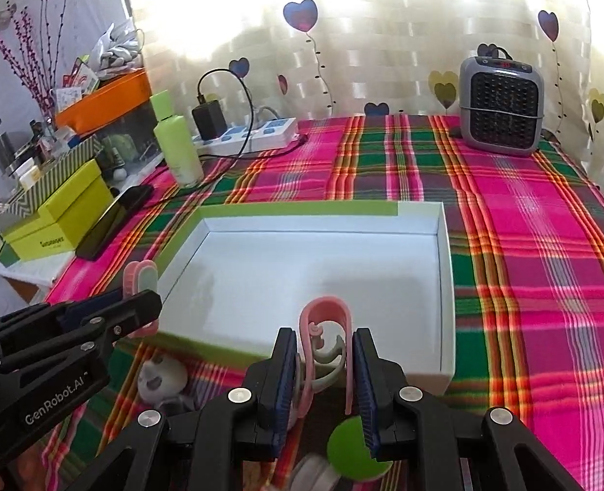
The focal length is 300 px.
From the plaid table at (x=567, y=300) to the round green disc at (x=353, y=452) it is 0.196 metres.
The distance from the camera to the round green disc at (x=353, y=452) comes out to 0.116 metres.
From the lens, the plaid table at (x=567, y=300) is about 0.162 metres away.
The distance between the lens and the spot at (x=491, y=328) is 0.169 metres.
